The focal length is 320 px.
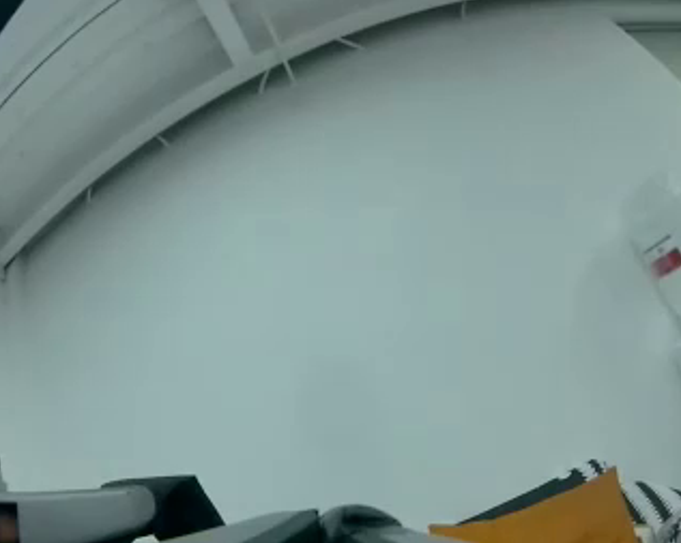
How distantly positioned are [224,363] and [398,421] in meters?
0.674

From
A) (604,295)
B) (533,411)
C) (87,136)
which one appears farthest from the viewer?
(87,136)

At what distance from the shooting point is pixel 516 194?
3.873ft

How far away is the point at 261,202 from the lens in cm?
139.8

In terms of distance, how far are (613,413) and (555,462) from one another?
0.854 feet

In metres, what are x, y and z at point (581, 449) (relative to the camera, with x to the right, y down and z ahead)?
(0.776, 0.515, 0.789)

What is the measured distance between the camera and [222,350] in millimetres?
1166

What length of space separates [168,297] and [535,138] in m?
1.697

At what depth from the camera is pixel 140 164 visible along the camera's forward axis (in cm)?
173.6

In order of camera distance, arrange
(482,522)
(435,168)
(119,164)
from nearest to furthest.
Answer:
(482,522) → (435,168) → (119,164)

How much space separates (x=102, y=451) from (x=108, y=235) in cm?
114.0

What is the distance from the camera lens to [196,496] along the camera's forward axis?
15.4cm

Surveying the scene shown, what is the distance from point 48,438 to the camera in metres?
1.190

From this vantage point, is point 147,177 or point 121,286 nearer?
point 121,286

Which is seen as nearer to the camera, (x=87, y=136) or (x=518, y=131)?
(x=518, y=131)

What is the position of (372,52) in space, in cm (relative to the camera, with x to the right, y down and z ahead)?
(17.6, -118.1, 166.5)

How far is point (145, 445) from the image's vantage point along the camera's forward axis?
3.523ft

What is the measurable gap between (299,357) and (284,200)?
0.664m

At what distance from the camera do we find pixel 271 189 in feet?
4.635

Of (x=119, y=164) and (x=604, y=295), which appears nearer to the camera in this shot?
(x=604, y=295)

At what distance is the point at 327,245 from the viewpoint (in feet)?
4.078

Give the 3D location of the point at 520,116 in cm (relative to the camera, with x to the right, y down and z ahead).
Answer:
(77.3, -70.1, 132.3)

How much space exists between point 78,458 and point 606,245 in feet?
8.039
